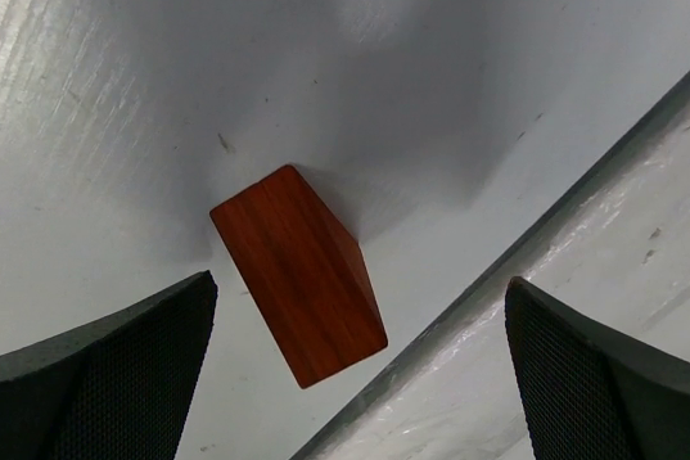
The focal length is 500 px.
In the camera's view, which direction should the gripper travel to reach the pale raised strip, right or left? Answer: right
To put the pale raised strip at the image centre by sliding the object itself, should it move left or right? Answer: left
